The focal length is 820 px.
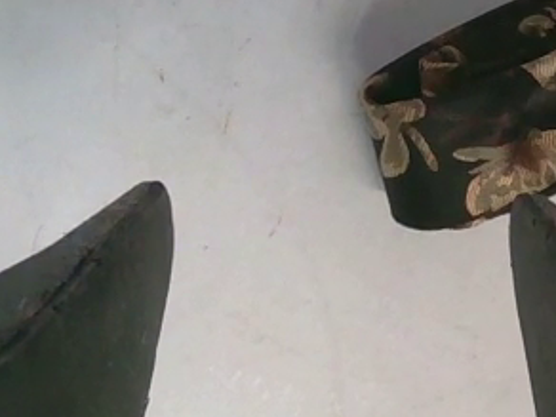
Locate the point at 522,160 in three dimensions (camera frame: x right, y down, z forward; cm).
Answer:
(5.9, -1.1, 19.2)

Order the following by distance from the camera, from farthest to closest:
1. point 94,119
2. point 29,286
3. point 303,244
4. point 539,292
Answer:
point 303,244 > point 94,119 > point 539,292 > point 29,286

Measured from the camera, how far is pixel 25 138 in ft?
0.595

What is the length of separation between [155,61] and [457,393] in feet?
0.454

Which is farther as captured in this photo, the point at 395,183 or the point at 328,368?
the point at 328,368

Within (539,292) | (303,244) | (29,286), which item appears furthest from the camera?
(303,244)

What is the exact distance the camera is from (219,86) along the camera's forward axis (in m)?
0.194

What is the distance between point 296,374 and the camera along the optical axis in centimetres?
22.8

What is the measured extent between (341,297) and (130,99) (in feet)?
0.263

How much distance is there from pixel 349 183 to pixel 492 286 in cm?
6.2

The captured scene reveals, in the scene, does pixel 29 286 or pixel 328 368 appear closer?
pixel 29 286

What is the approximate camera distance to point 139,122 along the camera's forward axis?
190 millimetres

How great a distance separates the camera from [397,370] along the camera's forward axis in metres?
0.240

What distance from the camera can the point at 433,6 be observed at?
209 millimetres

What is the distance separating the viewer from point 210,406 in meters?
0.220

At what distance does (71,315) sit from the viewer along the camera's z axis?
10.0 cm

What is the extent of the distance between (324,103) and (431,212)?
0.038 m

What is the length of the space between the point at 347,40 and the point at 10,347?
13.8 cm

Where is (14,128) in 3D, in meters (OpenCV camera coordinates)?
(-0.056, -0.018, 0.180)

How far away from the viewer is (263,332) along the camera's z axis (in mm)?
219

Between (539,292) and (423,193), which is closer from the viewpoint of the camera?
(539,292)

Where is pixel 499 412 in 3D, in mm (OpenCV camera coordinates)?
(71, 64, 262)
